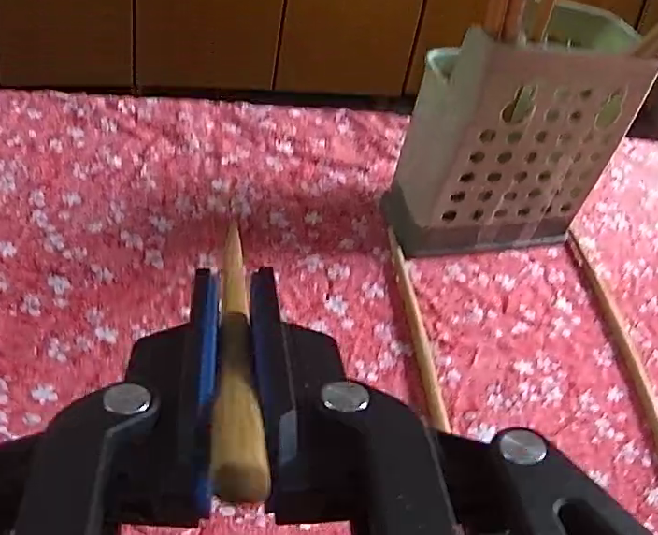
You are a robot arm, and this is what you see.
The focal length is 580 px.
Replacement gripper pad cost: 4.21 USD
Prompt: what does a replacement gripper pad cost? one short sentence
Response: A replacement gripper pad costs 4.21 USD.

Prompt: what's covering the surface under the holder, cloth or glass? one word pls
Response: Cloth

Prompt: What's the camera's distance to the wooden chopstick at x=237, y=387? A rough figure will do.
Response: 9 cm

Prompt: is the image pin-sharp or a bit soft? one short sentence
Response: The image is a bit soft, with fine detail smeared.

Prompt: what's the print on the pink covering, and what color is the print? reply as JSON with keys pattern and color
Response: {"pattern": "floral", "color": "white"}

